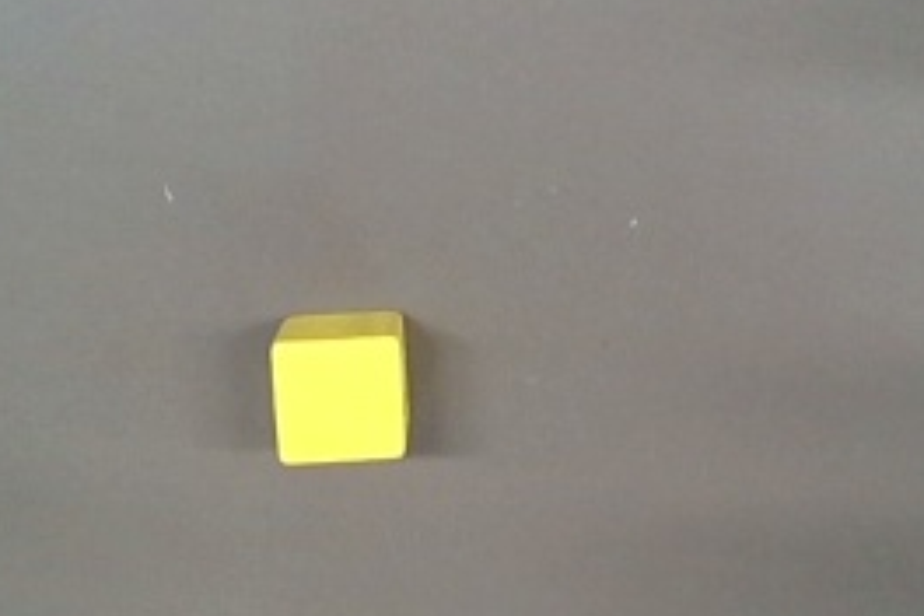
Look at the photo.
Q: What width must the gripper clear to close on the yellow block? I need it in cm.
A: 5.2
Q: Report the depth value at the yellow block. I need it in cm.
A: 51.9
